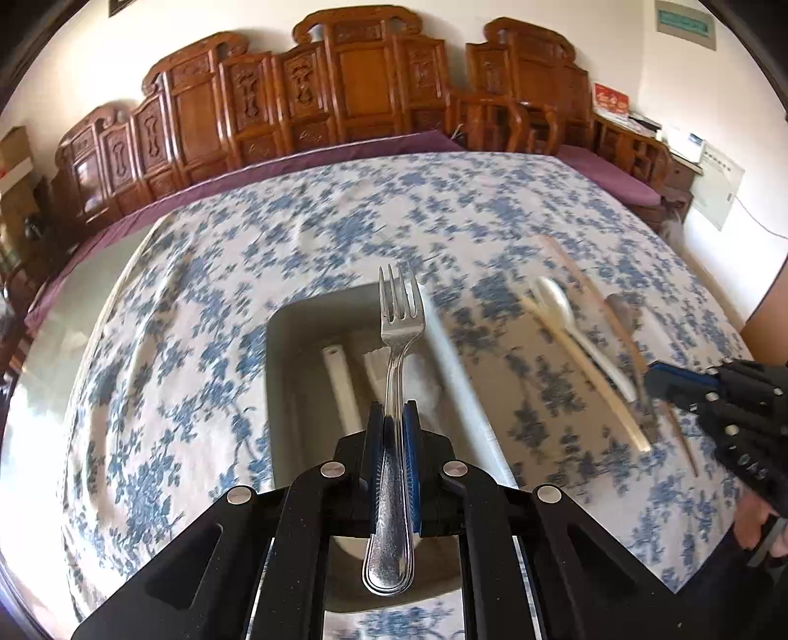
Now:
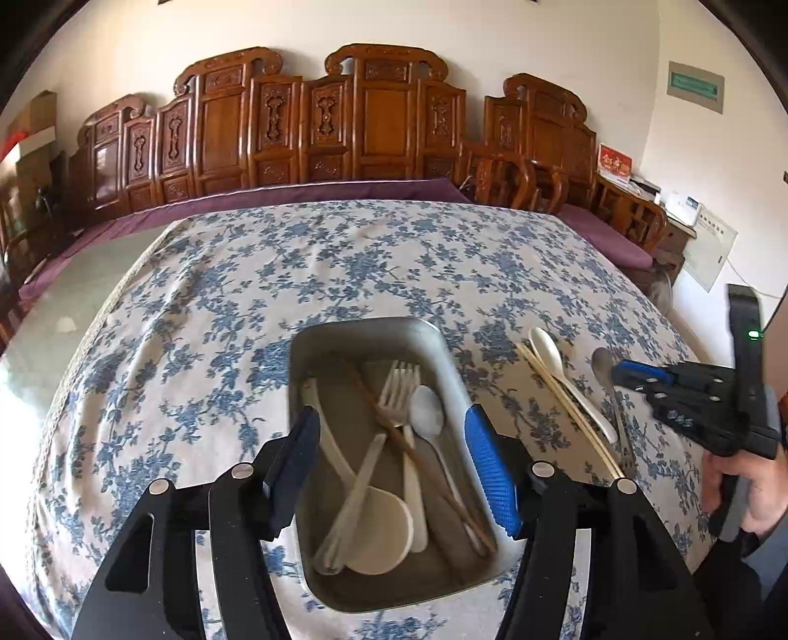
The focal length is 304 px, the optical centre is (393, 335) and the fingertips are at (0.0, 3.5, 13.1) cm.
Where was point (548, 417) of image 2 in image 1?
[559, 377]
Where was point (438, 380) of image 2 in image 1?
[431, 348]
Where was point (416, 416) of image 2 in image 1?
[410, 388]
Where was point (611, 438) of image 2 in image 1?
[630, 396]
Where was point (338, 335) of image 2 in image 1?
[319, 309]
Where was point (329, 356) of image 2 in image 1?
[316, 331]
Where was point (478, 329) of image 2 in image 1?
[477, 283]
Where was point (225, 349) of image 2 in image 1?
[214, 340]
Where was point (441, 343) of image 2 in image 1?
[428, 305]
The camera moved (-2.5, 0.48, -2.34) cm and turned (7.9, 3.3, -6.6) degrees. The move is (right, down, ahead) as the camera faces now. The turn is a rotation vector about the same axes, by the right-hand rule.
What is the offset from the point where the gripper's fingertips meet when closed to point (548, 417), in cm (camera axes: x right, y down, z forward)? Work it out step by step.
Match in image 1: (559, 377)
Lens distortion: too large to triangulate
Depth by eye ≈ 25.5 cm
Right of the camera ≈ 14.8 cm
Down from the camera ≈ 7.9 cm
From the fingertips = (right, down, depth) − fingertips = (14.8, 7.9, 25.5) − (0.0, 3.5, 13.1) = (14.8, 4.4, 12.4) cm
Is that point where the fingertips would close? no
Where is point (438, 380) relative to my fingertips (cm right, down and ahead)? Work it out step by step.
Match in image 1: (431, 348)
Lens distortion: small
Corrected for the turn = (431, 348) rotated by (-7.9, -3.3, 6.6) degrees = (410, 394)
Disparity in x = 410 − 438 = -28 px
Pixels from centre = 410 − 393 = 17 px
Depth = (focal length × move right − pixels from centre × move ahead) ÷ disparity = (304 × (-2.5) − 17 × (-2.34)) ÷ (-28) = (-760 − (-39.78)) ÷ (-28) = -720.22 ÷ (-28) = 25.7 cm
Right of the camera = (x − centre x) × depth ÷ focal length = (438 − 393) × 25.7 ÷ 304 = 3.8 cm
Down from the camera = (y − centre y) × depth ÷ focal length = (380 − 335) × 25.7 ÷ 304 = 3.8 cm
From the fingertips = (right, down, depth) − fingertips = (3.8, 3.8, 25.7) − (0.0, 3.5, 13.1) = (3.8, 0.3, 12.6) cm
Is that point where the fingertips would close? no
